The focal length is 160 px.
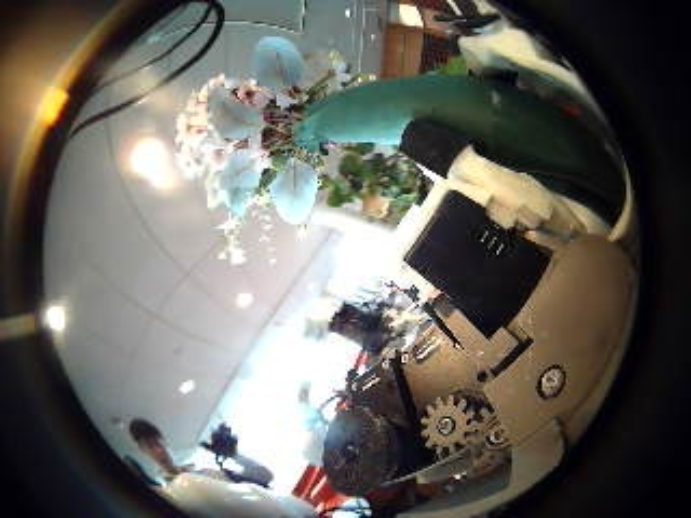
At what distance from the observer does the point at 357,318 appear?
12.36 inches

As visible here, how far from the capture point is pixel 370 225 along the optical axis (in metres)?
3.053
